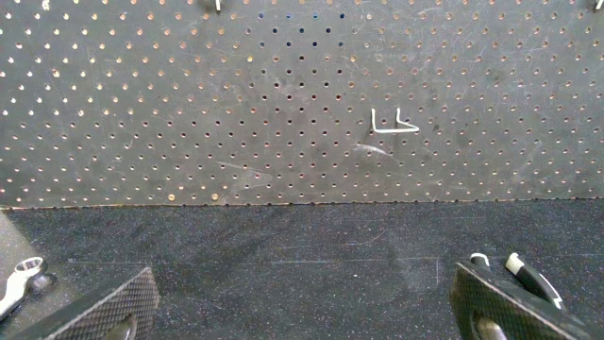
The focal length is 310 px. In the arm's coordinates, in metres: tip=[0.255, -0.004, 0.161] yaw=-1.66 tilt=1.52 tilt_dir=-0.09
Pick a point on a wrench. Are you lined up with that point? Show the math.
Wrench: pixel (30, 268)
Spot straight below the gripper: below the image
Gap right in the image ≈ -0.248 m
Gap up in the image ≈ 0.115 m
Image right, in the arm's axes = (cos(yaw), sin(yaw)) = (cos(-1.66), sin(-1.66)) = (-0.089, -0.996)
Image up, in the arm's axes = (-sin(yaw), cos(yaw)) = (0.996, -0.089)
Move = gap right × image right + gap up × image up = -0.248 × (-0.089, -0.996) + 0.115 × (0.996, -0.089) = (0.137, 0.237) m
Target = tip + move = (0.255, -0.004) + (0.137, 0.237) = (0.392, 0.233) m
Length of the move = √(0.137² + 0.237²) = 0.274 m
Lined up (within 0.02 m)? 0.274 ≥ 0.02, so no
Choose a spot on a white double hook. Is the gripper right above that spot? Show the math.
White double hook: pixel (413, 128)
Spot straight below the gripper: below the image
Gap right in the image ≈ 0.114 m
Gap up in the image ≈ 0.257 m
Image right, in the arm's axes = (cos(yaw), sin(yaw)) = (cos(-1.66), sin(-1.66)) = (-0.089, -0.996)
Image up, in the arm's axes = (-sin(yaw), cos(yaw)) = (0.996, -0.089)
Move = gap right × image right + gap up × image up = 0.114 × (-0.089, -0.996) + 0.257 × (0.996, -0.089) = (0.246, -0.136) m
Target = tip + move = (0.255, -0.004) + (0.246, -0.136) = (0.501, -0.140) m
Length of the move = √(0.246² + (-0.136)²) = 0.281 m
Lined up (within 0.02 m)? 0.281 ≥ 0.02, so no
